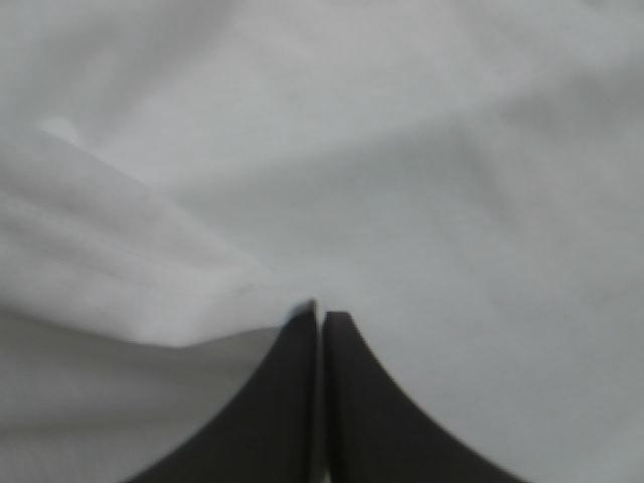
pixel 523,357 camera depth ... 0.17 metres.
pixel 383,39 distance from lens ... 0.18 metres.
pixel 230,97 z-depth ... 0.17 metres.
